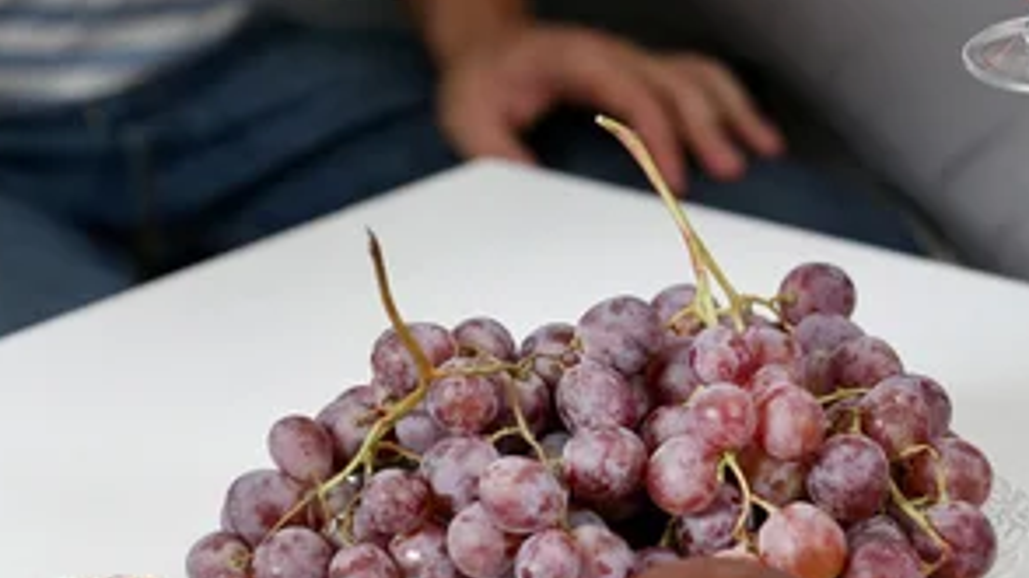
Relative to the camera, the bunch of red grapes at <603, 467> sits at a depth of 1.45 m.
